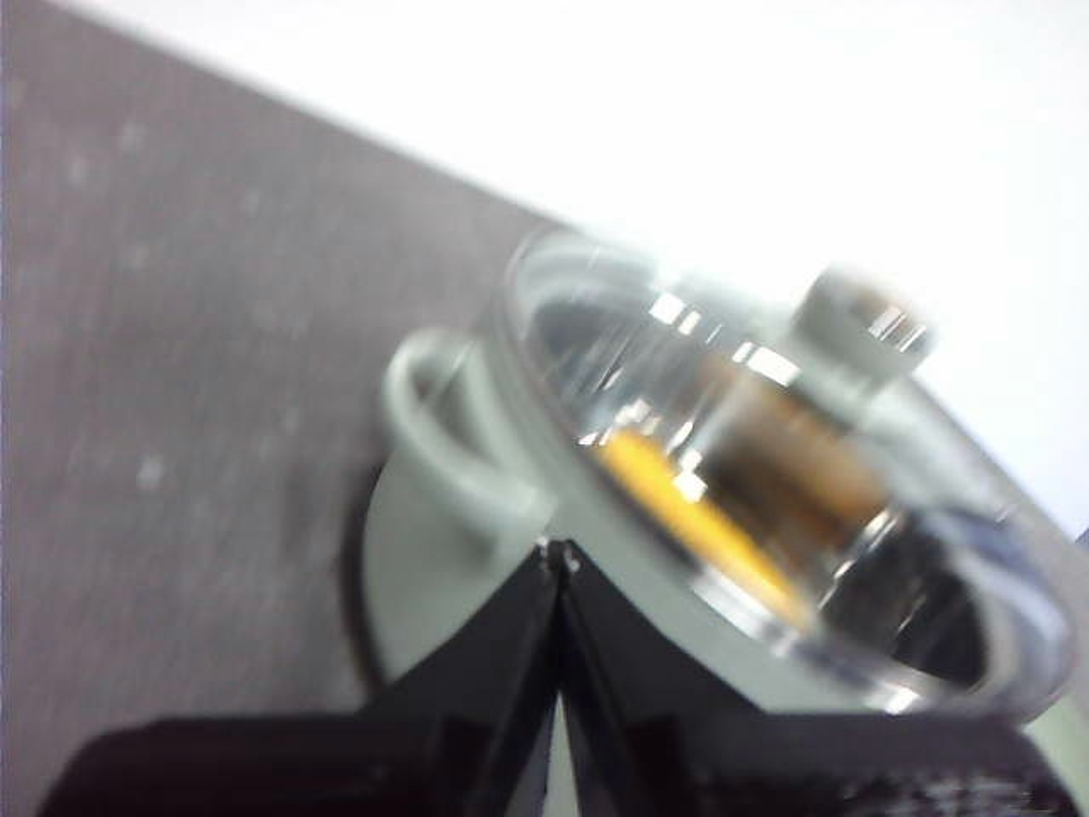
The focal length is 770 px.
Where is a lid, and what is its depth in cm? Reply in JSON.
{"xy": [829, 511], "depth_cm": 35.4}
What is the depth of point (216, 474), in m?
0.33
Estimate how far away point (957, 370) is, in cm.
111.8
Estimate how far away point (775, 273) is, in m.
0.98
